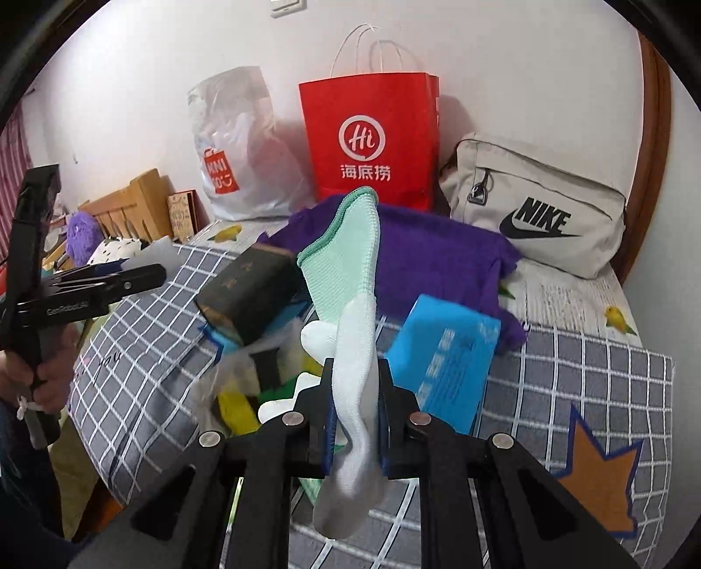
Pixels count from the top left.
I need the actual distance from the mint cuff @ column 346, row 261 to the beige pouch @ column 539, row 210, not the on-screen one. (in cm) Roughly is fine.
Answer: 37 centimetres
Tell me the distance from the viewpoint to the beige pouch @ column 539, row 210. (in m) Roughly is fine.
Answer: I'd say 0.33 metres.
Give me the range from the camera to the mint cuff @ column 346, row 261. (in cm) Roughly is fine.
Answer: Close to 13 centimetres.
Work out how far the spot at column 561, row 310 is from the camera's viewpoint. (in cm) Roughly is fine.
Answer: Approximately 30 centimetres.
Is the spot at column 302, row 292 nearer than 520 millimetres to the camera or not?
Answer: Yep.
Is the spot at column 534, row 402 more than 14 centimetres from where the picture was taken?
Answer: Yep.
